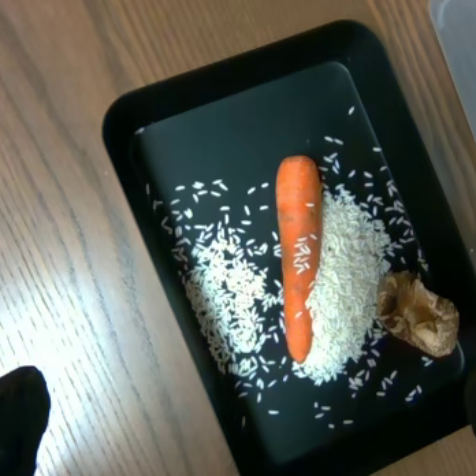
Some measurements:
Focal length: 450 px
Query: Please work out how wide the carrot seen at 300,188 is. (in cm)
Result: 2.4 centimeters
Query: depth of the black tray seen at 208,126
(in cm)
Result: 30.9 centimeters
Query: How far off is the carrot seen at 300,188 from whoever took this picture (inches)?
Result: 11.4 inches
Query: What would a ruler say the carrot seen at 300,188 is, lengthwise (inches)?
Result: 5.4 inches
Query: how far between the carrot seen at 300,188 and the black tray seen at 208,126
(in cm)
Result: 7.8 centimeters
